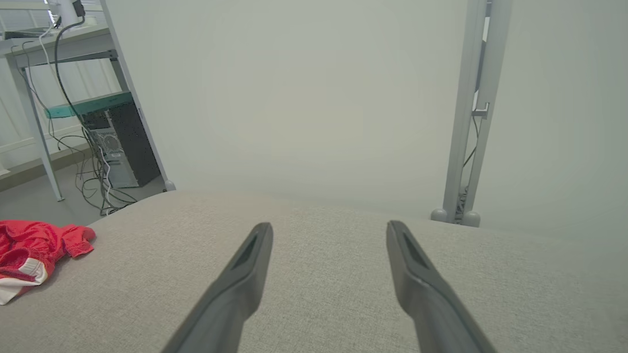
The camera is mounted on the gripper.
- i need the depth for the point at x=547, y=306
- around 0.260 m
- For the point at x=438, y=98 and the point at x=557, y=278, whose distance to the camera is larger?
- the point at x=438, y=98
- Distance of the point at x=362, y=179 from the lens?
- around 0.765 m
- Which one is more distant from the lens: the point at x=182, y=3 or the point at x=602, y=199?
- the point at x=182, y=3
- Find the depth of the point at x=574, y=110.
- around 0.517 m
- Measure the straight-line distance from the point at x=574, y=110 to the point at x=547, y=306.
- around 0.446 m
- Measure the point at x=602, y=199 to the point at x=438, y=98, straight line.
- around 0.398 m
